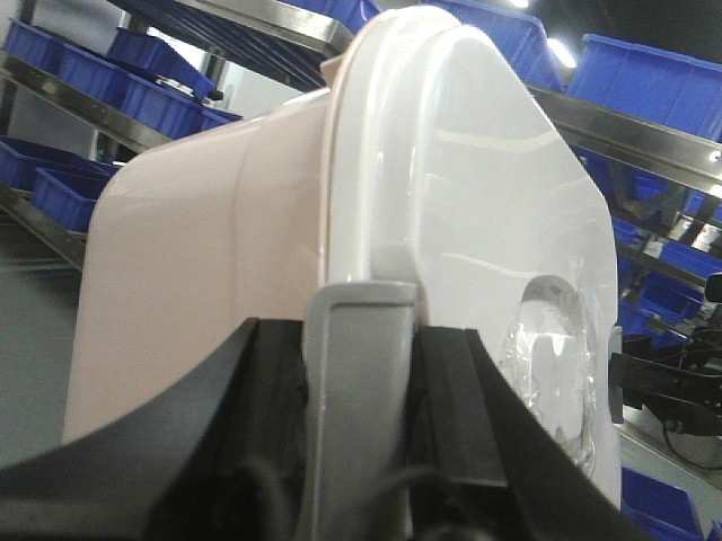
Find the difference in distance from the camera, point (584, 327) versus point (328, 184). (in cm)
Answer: 13.5
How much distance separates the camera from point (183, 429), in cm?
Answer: 7.2
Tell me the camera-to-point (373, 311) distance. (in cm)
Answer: 10.2
